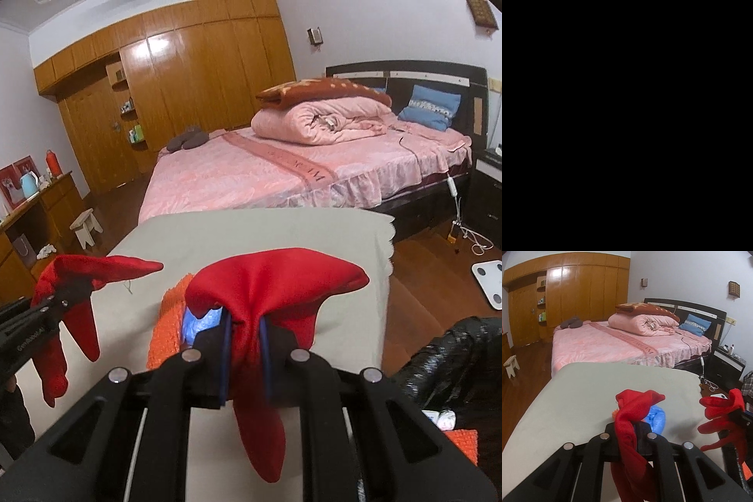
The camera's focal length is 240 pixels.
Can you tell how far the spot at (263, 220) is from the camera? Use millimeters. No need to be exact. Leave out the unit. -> 451
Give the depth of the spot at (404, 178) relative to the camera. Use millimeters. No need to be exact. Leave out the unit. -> 856
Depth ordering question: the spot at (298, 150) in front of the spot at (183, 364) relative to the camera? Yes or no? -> no
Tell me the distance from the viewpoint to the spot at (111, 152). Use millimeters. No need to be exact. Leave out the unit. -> 2958
